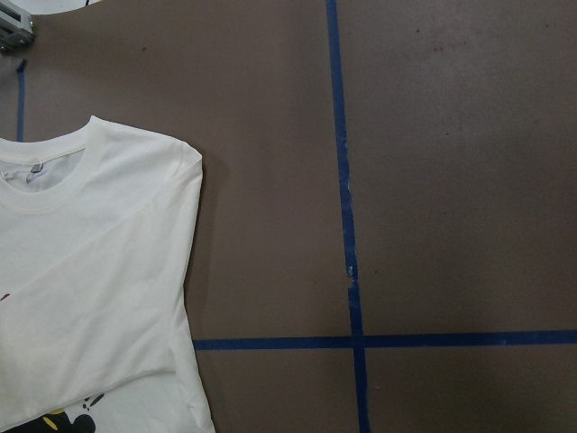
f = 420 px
depth of point (x=531, y=347)
Answer in a sentence.
Answer:
The distance between the lens and point (x=531, y=347) is 31.1 cm.
Give me the range from the camera to point (x=36, y=59). Answer in a sentence.
Answer:
From where the picture was taken, point (x=36, y=59) is about 52.1 cm away.
closer to camera: point (x=415, y=374) or point (x=221, y=188)? Answer in a sentence.
Answer:
When point (x=415, y=374) and point (x=221, y=188) are compared by distance to the camera, the closer is point (x=415, y=374).
Find the distance between point (x=338, y=137) and the camera. Answer in a sentence.
Answer:
Along the camera's viewing axis, point (x=338, y=137) is 38.0 cm out.
How far into the scene is point (x=116, y=395), counting from the camera? Answer in a sentence.
Answer:
Point (x=116, y=395) appears at a camera distance of 41.8 cm.
What's the as-the-crow-flies distance from point (x=36, y=59) to point (x=415, y=374)? Answer in a sentence.
Answer:
The distance separating point (x=36, y=59) and point (x=415, y=374) is roughly 56.0 cm.
Depth to point (x=421, y=371), please. Answer in a sentence.
Answer:
The range from the camera to point (x=421, y=371) is 33.3 cm.
How far would I have to move to get from point (x=338, y=137) to point (x=421, y=371) in a straight line? Answer in a sentence.
Answer:
The real-world distance between point (x=338, y=137) and point (x=421, y=371) is approximately 21.0 cm.
